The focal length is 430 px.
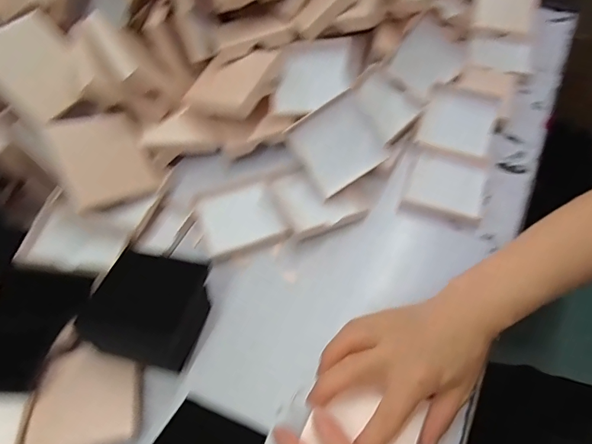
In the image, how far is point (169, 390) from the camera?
34.8 centimetres

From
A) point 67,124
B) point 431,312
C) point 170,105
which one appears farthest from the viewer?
point 170,105

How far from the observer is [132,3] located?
0.439 metres

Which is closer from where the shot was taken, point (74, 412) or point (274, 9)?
point (74, 412)

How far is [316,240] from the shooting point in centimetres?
41.0

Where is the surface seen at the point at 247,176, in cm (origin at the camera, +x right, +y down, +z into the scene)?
(-4.9, -4.7, 44.4)

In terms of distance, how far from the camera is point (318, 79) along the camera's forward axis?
57.0cm

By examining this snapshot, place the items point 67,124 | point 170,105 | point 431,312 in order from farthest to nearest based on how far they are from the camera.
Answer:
point 170,105, point 67,124, point 431,312

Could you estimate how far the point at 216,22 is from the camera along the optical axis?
0.483 meters

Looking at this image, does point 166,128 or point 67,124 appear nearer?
point 67,124

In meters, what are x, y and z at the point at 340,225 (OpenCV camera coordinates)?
(0.044, 0.003, 0.416)

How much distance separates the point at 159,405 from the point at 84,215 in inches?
6.91

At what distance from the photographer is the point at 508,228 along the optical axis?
41.2 centimetres

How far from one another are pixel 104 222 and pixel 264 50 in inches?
9.18

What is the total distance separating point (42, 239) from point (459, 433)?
1.236ft

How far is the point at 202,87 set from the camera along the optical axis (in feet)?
1.470

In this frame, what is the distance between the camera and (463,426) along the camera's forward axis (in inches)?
12.77

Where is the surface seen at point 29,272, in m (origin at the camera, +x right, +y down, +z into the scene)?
(-0.226, 0.043, 0.372)

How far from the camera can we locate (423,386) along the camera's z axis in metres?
0.295

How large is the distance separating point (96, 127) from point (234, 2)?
0.191m

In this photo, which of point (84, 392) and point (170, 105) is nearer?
point (84, 392)

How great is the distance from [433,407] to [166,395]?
208 mm

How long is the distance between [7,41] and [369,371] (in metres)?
0.393
